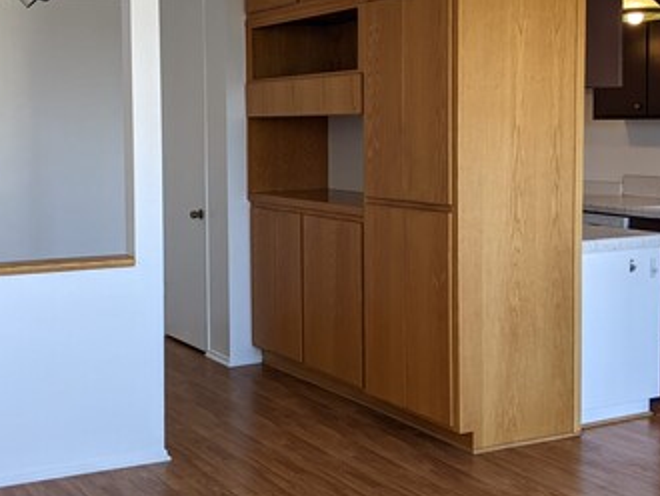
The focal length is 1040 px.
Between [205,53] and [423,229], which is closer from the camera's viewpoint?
[423,229]

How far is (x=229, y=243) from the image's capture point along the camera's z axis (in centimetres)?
590

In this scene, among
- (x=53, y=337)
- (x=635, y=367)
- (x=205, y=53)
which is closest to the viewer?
(x=53, y=337)

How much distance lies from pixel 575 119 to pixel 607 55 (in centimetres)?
40

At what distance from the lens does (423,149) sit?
4.38m

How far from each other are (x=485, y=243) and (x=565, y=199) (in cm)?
45

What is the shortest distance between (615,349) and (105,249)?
3465 millimetres

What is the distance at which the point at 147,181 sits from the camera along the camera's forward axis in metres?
4.20

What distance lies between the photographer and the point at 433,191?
4.34m

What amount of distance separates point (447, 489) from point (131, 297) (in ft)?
4.78

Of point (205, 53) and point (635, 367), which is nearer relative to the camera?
point (635, 367)

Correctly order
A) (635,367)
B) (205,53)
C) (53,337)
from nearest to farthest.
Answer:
(53,337) < (635,367) < (205,53)

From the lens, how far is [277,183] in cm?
599

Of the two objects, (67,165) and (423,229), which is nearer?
(423,229)

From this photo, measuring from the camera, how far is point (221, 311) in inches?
240

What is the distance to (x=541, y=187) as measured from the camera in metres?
4.42

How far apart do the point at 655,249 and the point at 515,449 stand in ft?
3.99

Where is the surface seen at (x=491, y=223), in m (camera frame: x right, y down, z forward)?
(0.66, -0.10, 4.30)

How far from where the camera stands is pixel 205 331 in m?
6.31

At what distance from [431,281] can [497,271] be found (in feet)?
0.91

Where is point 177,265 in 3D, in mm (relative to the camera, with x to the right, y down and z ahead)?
(-956, 105, 6460)

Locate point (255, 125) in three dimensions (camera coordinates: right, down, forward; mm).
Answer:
(-428, -702, 5886)

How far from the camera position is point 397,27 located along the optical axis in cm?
449
